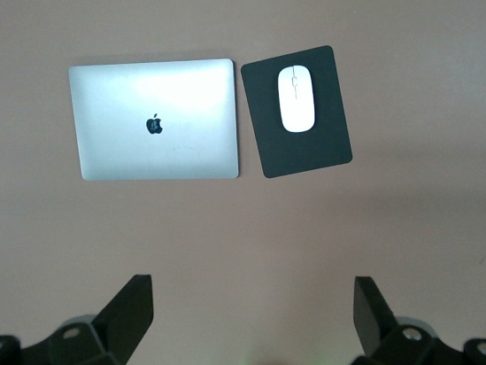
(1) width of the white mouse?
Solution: 5.7 cm
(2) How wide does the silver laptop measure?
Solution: 20.8 cm
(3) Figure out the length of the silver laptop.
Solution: 30.1 cm
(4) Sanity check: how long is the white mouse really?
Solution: 11.1 cm
